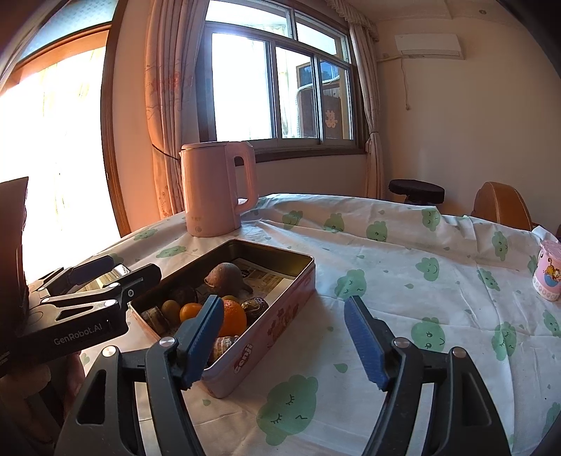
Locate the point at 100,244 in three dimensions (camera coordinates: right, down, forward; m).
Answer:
(-0.974, 0.014, 0.845)

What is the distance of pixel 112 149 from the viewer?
2.437 feet

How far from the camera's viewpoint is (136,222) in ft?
3.107

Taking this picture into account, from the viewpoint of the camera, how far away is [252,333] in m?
0.174

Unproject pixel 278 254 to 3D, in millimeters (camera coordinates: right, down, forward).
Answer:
(-6, 18, 308)

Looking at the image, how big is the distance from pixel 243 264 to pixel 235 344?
198 mm

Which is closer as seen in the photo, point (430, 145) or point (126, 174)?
point (126, 174)

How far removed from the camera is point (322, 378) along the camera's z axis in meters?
0.165

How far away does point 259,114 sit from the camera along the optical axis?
135.4cm

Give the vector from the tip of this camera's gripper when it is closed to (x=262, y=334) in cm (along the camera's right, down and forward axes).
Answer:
(-2.0, 5.0, 5.8)

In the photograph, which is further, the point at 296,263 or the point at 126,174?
the point at 126,174

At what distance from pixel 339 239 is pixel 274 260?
0.508ft

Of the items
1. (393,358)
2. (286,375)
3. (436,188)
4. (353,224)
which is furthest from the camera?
(436,188)

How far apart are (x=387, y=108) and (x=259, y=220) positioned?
2484mm

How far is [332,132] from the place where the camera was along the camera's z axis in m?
1.906

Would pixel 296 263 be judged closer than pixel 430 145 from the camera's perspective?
Yes

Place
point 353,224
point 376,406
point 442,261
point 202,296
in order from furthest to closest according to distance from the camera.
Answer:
point 353,224, point 442,261, point 202,296, point 376,406

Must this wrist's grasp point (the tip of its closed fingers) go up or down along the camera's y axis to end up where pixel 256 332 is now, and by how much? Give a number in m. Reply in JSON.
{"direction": "down", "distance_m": 0.044}

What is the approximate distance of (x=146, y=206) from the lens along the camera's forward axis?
37.48 inches

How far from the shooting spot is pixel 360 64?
5.227 feet

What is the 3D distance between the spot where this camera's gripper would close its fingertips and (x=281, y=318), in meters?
0.093

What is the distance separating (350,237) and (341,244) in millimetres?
25

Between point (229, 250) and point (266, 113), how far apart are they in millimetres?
1416

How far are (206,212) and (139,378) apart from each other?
437mm

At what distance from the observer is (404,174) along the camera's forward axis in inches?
85.39

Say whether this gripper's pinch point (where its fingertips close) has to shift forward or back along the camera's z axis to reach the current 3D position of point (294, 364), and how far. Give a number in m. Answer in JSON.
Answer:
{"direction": "forward", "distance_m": 0.052}

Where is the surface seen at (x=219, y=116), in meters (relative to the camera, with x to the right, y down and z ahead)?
(-0.403, -0.789, 1.157)
